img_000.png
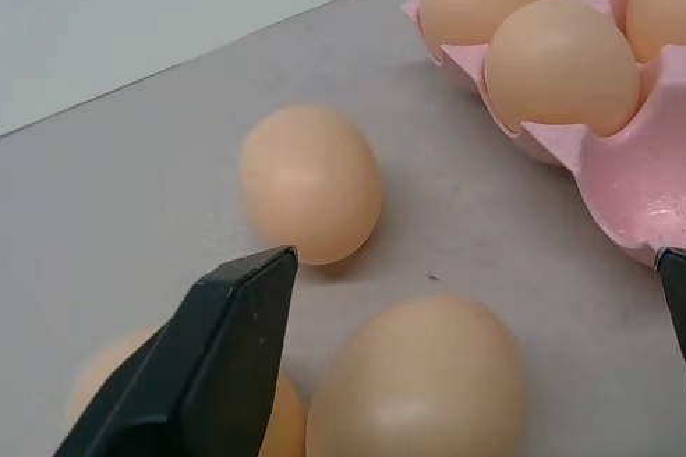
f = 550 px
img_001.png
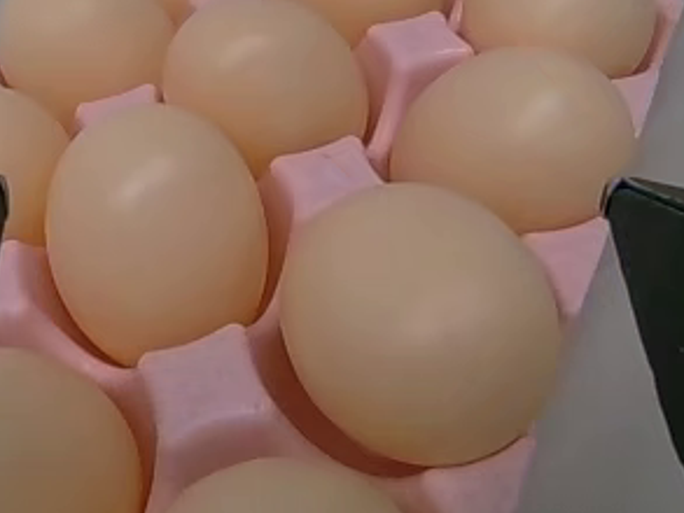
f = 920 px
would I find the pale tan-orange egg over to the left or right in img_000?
Right

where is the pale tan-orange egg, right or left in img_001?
Left

